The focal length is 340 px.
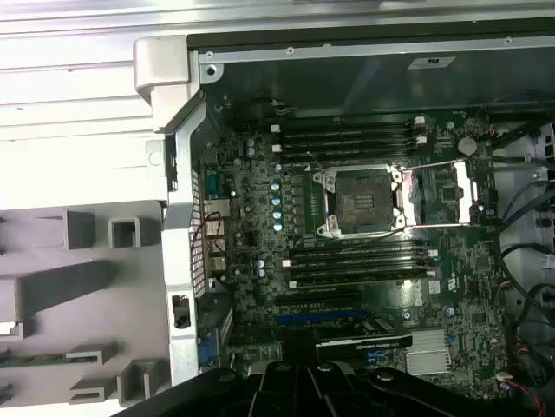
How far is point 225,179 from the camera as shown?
14.15 inches

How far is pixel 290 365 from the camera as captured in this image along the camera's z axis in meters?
0.121

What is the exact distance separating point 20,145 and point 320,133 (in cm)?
32.8

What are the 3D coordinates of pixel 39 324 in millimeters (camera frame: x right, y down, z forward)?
(-253, 118, 360)

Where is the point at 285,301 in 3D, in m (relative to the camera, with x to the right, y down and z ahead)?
(0.009, 0.090, 0.352)

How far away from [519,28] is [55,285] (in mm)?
381

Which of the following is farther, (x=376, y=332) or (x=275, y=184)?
(x=275, y=184)

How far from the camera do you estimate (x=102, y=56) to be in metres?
0.378

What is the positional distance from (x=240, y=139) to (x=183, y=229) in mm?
180

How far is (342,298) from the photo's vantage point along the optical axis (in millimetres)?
356

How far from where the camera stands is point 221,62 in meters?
0.213

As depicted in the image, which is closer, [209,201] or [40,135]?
[209,201]

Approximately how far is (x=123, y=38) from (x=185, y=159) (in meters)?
0.250

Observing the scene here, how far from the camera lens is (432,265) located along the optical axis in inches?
13.67

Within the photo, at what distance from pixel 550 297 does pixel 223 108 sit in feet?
1.311

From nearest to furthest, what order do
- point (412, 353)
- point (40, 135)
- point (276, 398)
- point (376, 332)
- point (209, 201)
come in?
point (276, 398)
point (376, 332)
point (209, 201)
point (412, 353)
point (40, 135)

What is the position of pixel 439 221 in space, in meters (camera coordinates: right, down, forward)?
(0.172, 0.009, 0.362)

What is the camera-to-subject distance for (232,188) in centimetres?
35.9

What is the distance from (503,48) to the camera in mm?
217

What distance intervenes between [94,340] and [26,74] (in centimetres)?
30.0

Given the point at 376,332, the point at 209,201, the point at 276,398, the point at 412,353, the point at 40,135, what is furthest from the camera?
the point at 40,135

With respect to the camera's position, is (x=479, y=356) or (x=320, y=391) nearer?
(x=320, y=391)

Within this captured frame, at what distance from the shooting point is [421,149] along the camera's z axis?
0.364 meters
